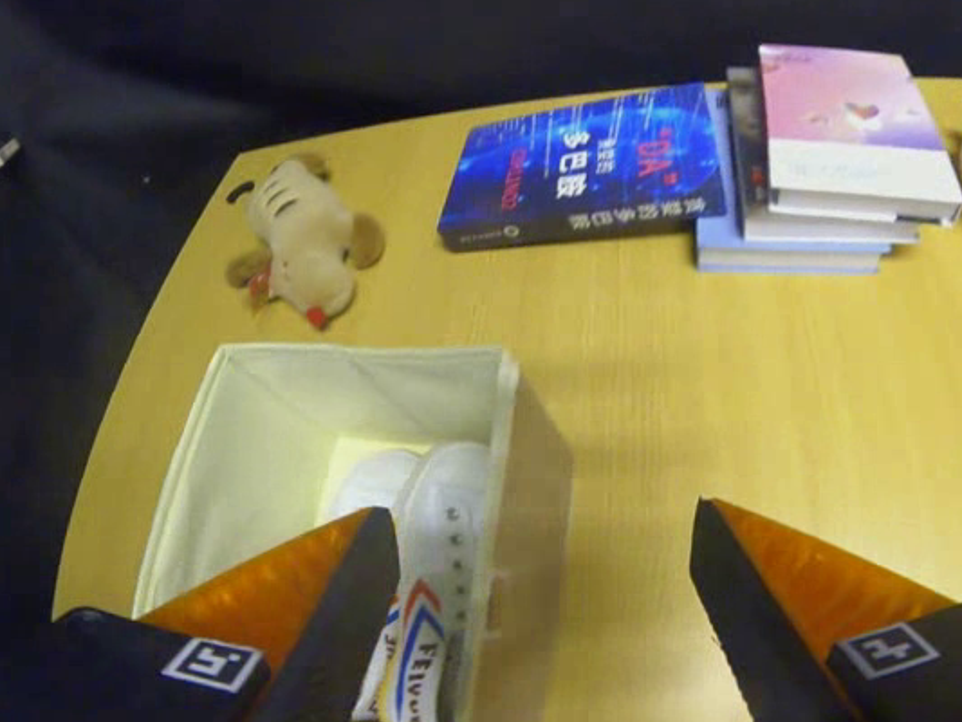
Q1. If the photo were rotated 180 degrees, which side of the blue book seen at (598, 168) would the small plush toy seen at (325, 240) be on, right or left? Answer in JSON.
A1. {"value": "right"}

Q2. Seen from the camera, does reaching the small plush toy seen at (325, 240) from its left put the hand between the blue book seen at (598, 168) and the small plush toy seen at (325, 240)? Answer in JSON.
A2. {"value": "no"}

